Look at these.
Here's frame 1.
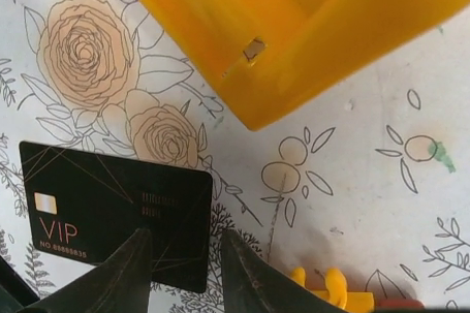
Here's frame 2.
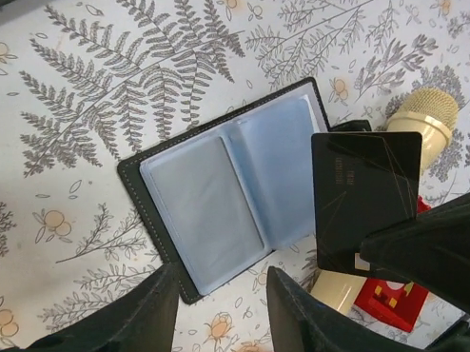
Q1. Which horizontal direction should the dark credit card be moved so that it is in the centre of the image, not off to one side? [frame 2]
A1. left

